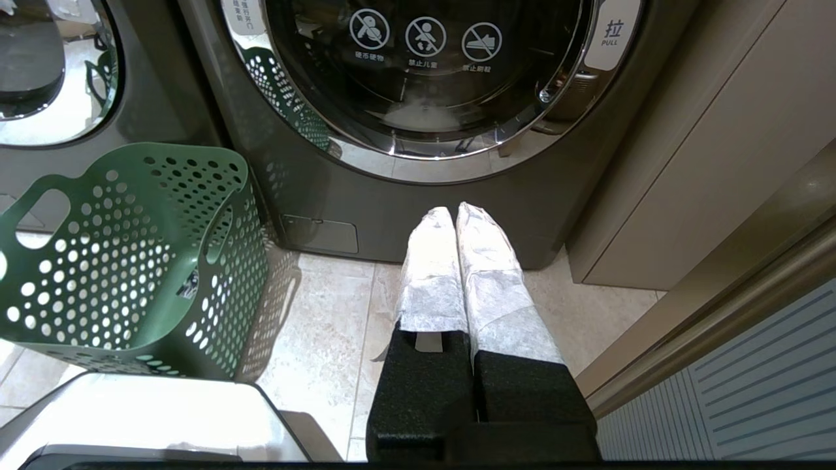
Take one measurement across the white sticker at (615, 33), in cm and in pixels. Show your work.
Real span ≈ 4.8 cm
Opposite edges: (595, 27), (630, 38)
Span in pixels = sqrt((630 - 595)^2 + (38 - 27)^2) = 37 px
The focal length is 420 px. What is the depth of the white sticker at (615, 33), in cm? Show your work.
Depth = focal length * real span / span in pixels = 420 * 4.8 / 37 = 54.5 cm
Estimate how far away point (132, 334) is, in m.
0.816
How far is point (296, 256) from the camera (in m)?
0.985
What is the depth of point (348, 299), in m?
0.935
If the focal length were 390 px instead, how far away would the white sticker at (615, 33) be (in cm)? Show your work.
Depth = focal length * real span / span in pixels = 390 * 4.8 / 37 = 50.6 cm
